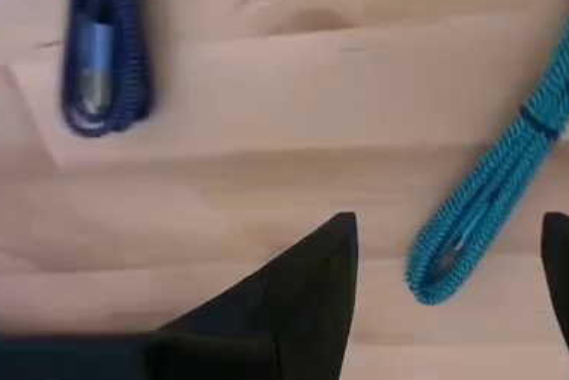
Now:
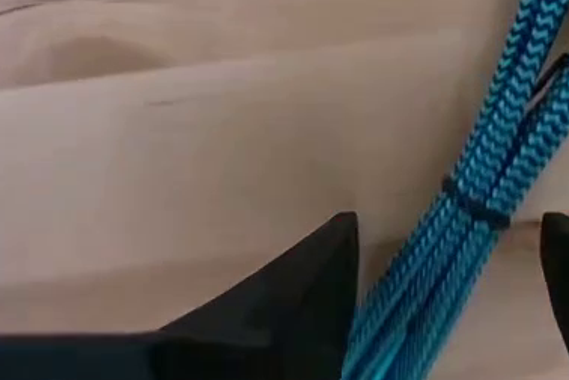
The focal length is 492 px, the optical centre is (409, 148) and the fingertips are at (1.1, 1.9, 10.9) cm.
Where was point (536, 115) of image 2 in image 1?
out of view
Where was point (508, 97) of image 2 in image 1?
[565, 56]
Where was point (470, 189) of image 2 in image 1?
[536, 113]
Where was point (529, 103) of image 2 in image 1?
out of view
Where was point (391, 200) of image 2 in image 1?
[487, 116]
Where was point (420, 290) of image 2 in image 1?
[500, 173]
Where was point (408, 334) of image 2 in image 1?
[488, 205]
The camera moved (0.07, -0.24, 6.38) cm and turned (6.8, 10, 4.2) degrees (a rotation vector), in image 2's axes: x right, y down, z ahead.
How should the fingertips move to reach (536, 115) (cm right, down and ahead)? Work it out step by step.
Same point in image 1: out of view, so can't triangulate
Estimated depth ≈ 9.8 cm
Right of the camera = (x - centre x) · depth / focal length = (536 - 409) · 9.8 / 492 = 2.5 cm
Down from the camera = (y - centre y) · depth / focal length = (115 - 148) · 9.8 / 492 = -0.7 cm
Offset = (right, down, depth) - fingertips = (2.5, -0.7, 9.8) - (1.1, 1.9, 10.9) = (1.4, -2.6, -1.1) cm
Between the fingers? no
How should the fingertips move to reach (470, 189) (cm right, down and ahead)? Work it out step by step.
Same point in image 1: (536, 113)
Lens distortion: small
With the camera's turn undone = (536, 113) rotated by (-6.8, -10, -4.2) degrees = (447, 166)
Parallax in x = 447 - 470 = -23 px
Pixels from centre = 447 - 409 = 38 px
Depth = (focal length · move right - pixels from centre · move ahead) / parallax = (492 · 0.07 - 38 · 6.38) / (-23) = (34.44 - 242.44) / (-23) = -208 / (-23) = 9.0 cm
Right of the camera = (x - centre x) · depth / focal length = (470 - 409) · 9.0 / 492 = 1.1 cm
Down from the camera = (y - centre y) · depth / focal length = (189 - 148) · 9.0 / 492 = 0.8 cm
Offset = (right, down, depth) - fingertips = (1.1, 0.8, 9.0) - (1.1, 1.9, 10.9) = (0.0, -1.1, -1.9) cm
Between the fingers? maybe
